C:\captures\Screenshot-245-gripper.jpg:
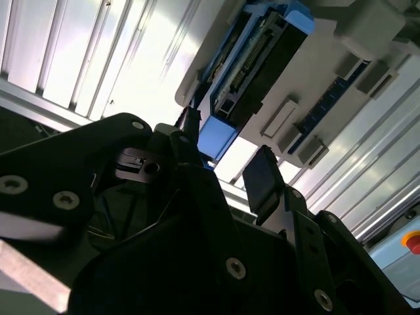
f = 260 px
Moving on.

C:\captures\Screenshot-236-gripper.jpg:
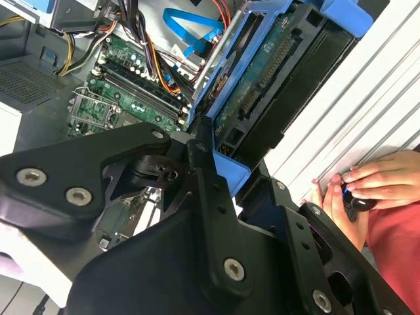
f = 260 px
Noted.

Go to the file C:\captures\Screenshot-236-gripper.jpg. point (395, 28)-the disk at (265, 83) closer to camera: the disk at (265, 83)
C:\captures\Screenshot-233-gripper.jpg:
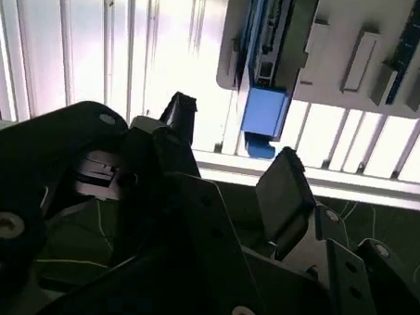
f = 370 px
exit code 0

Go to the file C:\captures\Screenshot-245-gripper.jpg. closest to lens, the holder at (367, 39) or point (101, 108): the holder at (367, 39)
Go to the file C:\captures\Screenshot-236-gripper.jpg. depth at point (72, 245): 67 mm
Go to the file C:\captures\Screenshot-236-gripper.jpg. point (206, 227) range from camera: 73 mm
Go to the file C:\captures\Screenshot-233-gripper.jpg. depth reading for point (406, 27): 315 mm
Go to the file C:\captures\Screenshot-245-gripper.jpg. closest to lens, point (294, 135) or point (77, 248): point (77, 248)
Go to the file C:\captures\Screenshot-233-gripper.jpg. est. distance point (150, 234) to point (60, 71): 316 mm
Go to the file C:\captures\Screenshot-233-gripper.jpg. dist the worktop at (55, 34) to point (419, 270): 1802 mm
